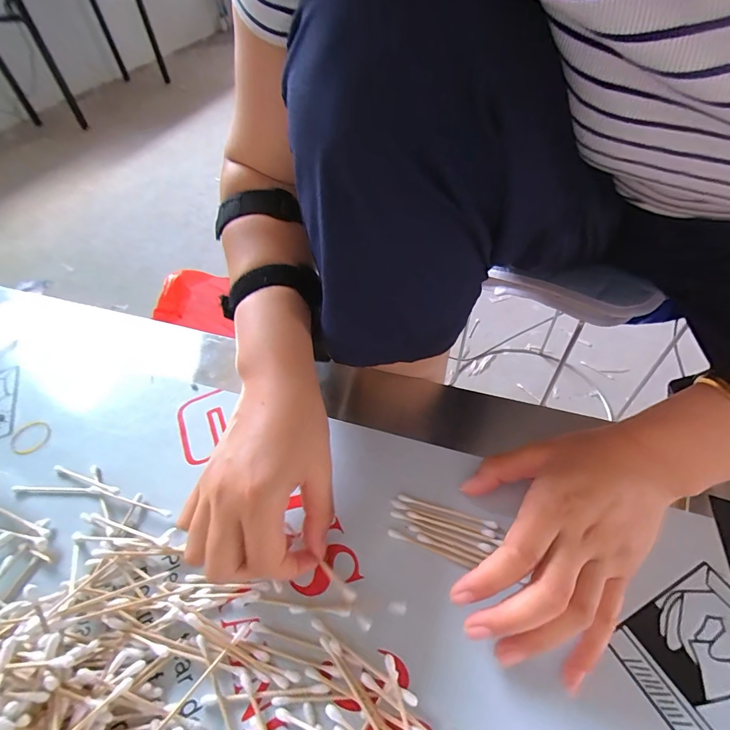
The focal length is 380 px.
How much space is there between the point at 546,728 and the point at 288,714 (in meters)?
0.138

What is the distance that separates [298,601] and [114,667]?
0.105 m

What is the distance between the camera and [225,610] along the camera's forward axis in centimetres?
24.6

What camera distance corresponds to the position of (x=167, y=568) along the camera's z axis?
10.46 inches

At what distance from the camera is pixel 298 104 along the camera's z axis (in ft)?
0.622

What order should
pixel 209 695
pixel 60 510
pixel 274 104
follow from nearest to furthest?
pixel 209 695
pixel 274 104
pixel 60 510

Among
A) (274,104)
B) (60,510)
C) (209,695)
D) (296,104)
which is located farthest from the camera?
(60,510)

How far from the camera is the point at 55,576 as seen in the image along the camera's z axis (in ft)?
0.868

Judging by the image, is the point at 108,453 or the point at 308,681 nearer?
the point at 308,681

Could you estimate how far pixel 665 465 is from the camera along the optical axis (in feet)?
0.784

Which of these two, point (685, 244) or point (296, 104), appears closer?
point (296, 104)

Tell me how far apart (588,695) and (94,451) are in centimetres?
38.4

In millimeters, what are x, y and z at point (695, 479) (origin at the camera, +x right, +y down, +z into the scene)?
(206, 71, 239)

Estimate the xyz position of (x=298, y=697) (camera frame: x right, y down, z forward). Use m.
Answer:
(-0.037, 0.186, 0.214)

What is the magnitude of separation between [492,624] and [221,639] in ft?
0.523

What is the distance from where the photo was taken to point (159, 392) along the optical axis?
0.358m

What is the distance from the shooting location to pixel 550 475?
245mm

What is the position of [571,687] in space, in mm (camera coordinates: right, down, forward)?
(111, 174, 206)

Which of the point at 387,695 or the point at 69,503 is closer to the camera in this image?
the point at 387,695

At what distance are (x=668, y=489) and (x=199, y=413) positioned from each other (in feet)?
1.171

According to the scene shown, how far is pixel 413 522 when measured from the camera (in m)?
0.272

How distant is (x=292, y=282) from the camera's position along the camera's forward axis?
0.298 metres

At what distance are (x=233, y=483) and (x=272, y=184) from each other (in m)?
0.234
